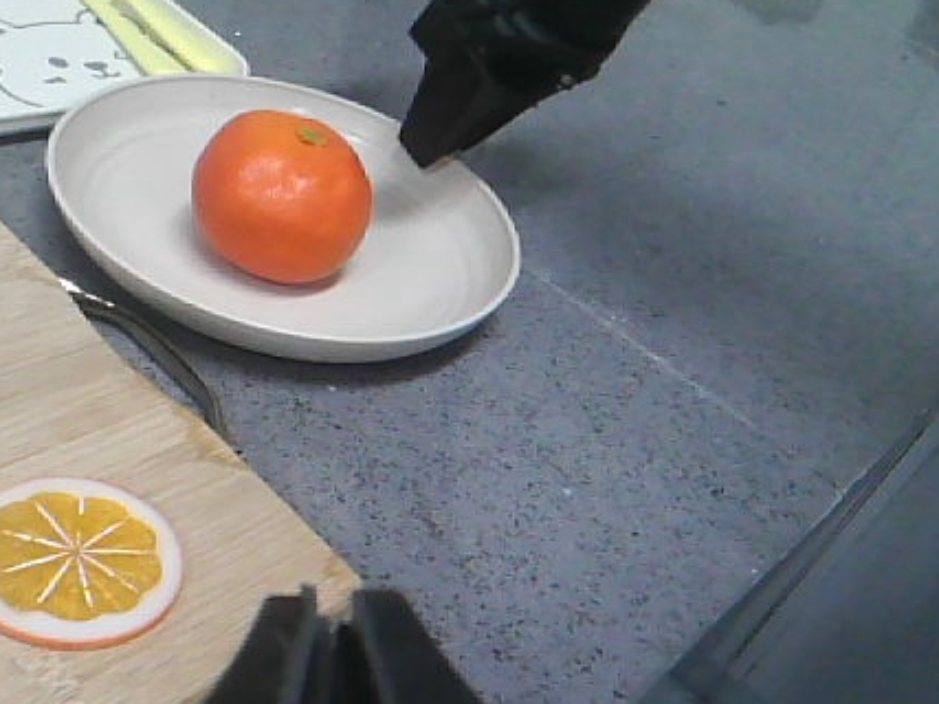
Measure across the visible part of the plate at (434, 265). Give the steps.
Actual span ≈ 19.1 cm
Edges: (49, 141), (506, 294)
Apparent span = √((506 - 49)² + (294 - 141)²) = 482 px
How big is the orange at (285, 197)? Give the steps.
Actual span ≈ 7.0 cm
Edges: (200, 155), (364, 237)
Apparent span = √((364 - 200)² + (237 - 155)²) = 183 px
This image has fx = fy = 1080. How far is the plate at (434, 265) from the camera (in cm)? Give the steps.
Depth = focal length · actual span / apparent span = 1080 · 19.1 / 482 = 42.8 cm
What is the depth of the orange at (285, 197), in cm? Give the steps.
Depth = focal length · actual span / apparent span = 1080 · 7.0 / 183 = 41.3 cm
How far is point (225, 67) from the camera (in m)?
0.558
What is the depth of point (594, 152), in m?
0.615
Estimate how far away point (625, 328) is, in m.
0.480
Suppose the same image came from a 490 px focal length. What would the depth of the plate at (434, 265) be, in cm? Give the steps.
Depth = focal length · actual span / apparent span = 490 · 19.1 / 482 = 19.4 cm
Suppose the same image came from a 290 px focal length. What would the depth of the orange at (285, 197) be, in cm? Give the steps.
Depth = focal length · actual span / apparent span = 290 · 7.0 / 183 = 11.1 cm
